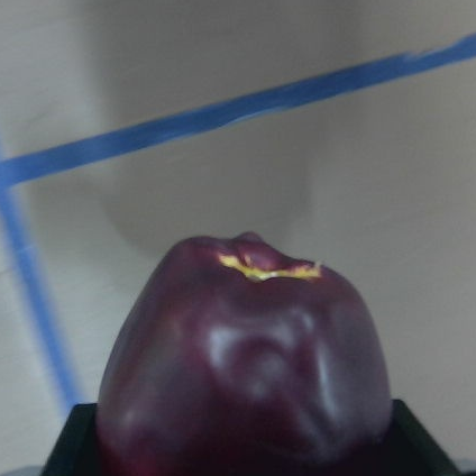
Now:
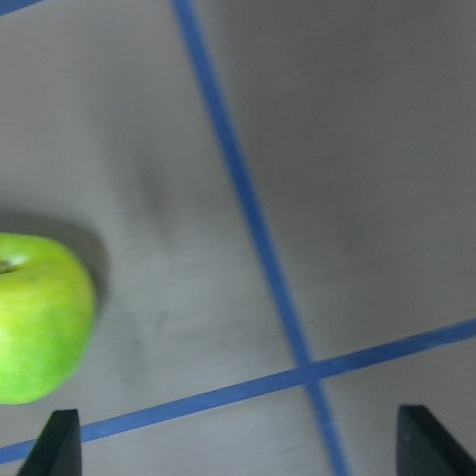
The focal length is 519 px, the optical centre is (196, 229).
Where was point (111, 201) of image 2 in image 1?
out of view
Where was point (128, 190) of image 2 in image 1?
out of view
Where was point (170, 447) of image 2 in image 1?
out of view
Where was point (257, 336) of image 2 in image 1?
out of view
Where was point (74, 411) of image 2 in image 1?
on the gripper
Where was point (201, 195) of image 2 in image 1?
out of view
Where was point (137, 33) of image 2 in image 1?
out of view
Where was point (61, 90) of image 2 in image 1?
out of view
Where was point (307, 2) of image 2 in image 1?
out of view
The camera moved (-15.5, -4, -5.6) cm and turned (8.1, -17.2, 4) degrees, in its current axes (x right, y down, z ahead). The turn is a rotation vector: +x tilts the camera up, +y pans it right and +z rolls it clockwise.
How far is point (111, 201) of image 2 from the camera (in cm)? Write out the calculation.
In image 1: out of view, so can't triangulate
Depth ≈ 28.2 cm
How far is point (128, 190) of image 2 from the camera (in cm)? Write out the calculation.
In image 1: out of view, so can't triangulate
Depth ≈ 28.0 cm
